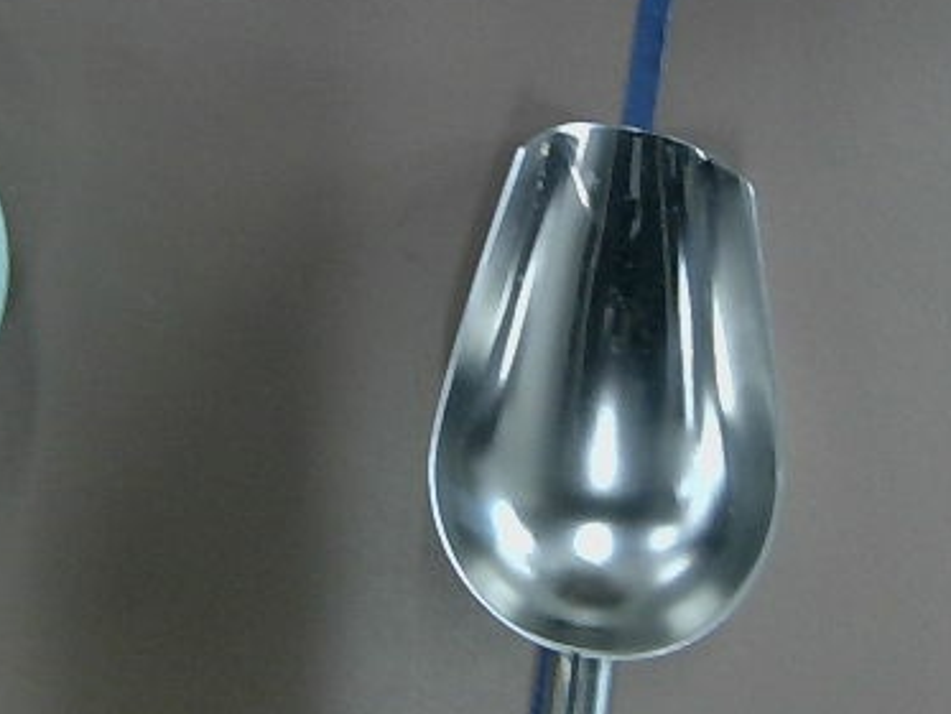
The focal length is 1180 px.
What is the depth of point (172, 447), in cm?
38.1
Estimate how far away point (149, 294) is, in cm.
38.3
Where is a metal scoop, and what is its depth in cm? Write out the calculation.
Pixel: (605, 437)
Edge pixels: (429, 479), (775, 459)
Apparent size = sqrt((775 - 429)**2 + (479 - 459)**2) = 347 px
Real size ~ 10.2 cm
Depth = focal length * real size / apparent size = 1180 * 10.2 / 347 = 34.7 cm
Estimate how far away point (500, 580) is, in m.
0.347
